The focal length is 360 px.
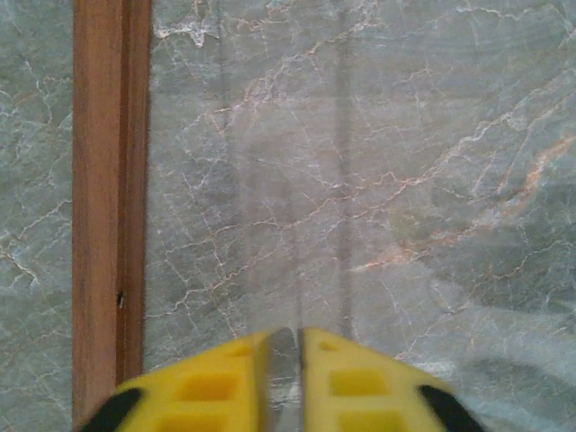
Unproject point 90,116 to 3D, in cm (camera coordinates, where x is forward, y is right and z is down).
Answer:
(11.4, -6.3, -3.3)

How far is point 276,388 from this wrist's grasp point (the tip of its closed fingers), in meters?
0.076

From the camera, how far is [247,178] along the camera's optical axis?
14.3 cm

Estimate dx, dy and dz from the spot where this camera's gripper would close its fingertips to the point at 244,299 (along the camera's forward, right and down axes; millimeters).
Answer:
(56, -18, 0)

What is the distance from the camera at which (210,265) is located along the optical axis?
145 millimetres

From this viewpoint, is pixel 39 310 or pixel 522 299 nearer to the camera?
pixel 39 310

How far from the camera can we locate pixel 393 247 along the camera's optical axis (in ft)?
0.519

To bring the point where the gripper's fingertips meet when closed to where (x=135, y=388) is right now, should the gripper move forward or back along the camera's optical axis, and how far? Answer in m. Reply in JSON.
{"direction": "back", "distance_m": 0.030}

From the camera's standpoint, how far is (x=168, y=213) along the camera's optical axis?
14.0cm

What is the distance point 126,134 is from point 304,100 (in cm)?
6.9

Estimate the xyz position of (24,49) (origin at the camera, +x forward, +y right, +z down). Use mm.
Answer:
(124, -92, -59)

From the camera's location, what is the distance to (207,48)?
0.135 metres

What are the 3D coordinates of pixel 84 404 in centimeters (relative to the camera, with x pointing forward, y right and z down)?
(13.4, -7.6, 7.2)

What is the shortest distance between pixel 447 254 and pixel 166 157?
0.131 metres

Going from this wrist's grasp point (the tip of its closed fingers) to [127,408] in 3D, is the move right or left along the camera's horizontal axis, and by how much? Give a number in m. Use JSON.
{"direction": "left", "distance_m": 0.027}

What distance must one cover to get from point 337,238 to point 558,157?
11.5 centimetres

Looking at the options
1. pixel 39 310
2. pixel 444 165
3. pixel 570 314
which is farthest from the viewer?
pixel 570 314

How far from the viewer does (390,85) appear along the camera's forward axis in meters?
0.149

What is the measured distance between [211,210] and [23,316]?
0.082 meters

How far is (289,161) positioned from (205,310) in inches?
2.78

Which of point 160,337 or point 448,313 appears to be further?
point 448,313

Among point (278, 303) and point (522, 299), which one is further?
point (522, 299)

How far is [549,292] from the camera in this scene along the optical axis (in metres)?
0.176

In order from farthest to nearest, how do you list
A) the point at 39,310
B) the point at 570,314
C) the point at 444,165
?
the point at 570,314
the point at 444,165
the point at 39,310

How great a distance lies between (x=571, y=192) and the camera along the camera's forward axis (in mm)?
171

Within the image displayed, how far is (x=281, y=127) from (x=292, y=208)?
1.31 inches

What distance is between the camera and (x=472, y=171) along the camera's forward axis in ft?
0.525
